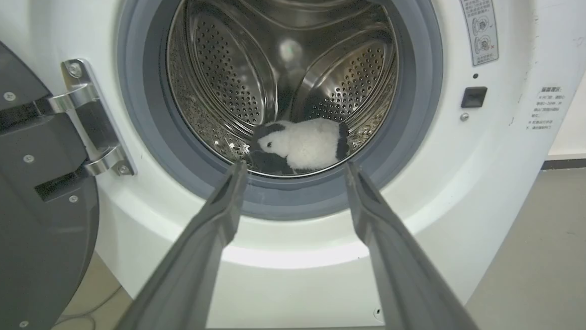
**Question:** Between the metal hinge located at (89, 120) and the plush toy located at (303, 146), which is further from where the shot was taken?
**Answer:** plush toy

**Question:** Estimate, in the real 3D scene, the distance from the metal hinge located at (89, 120) to the plush toy located at (303, 146). (Unit: centimetres) Just the number.
**Answer:** 34.8

**Question:** The surface at (279, 257) — depth? (Unit: centimetres) Just the number.
**Answer:** 39.1

**Question:** What depth would a depth sensor at the camera report for the surface at (541, 121)? (Unit: centimetres) Just the number.
**Answer:** 24.0

